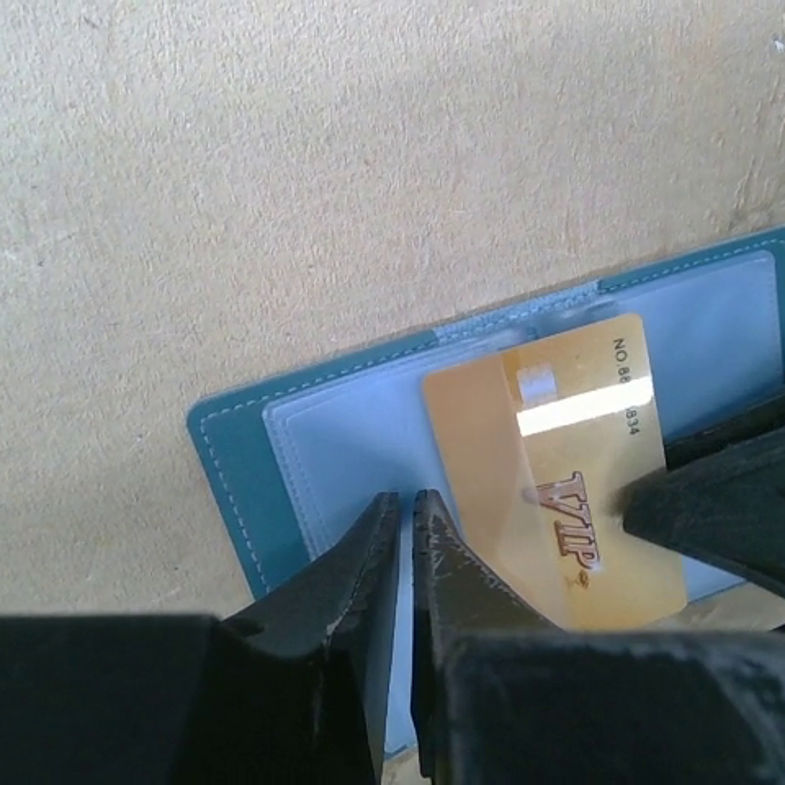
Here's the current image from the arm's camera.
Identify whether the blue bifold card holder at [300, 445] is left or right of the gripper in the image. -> left
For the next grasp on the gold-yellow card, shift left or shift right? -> right
